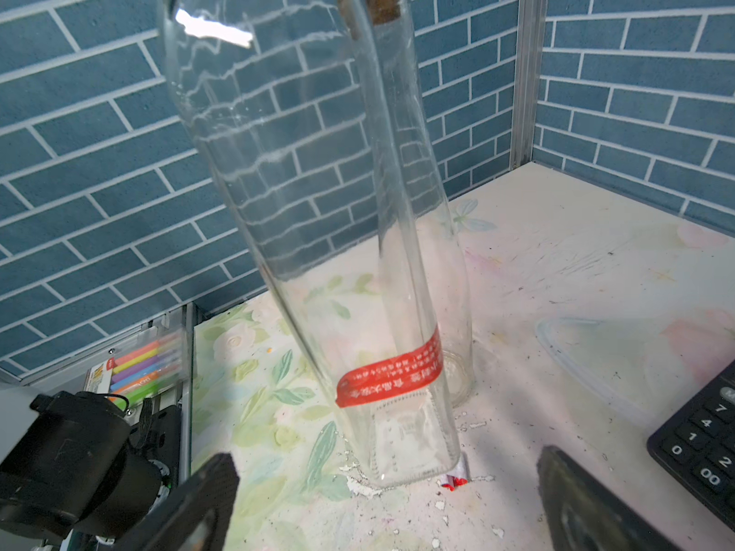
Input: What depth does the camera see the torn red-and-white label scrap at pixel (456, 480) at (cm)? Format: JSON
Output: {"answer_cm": 27}
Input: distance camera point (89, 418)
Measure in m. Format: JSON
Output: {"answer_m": 0.26}
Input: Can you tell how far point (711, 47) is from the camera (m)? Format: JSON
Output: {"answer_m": 0.38}
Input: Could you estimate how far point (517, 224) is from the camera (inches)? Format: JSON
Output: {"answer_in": 20}
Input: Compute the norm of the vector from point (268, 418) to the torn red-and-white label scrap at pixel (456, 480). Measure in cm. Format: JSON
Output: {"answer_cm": 22}
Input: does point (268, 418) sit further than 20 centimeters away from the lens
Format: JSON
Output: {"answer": true}
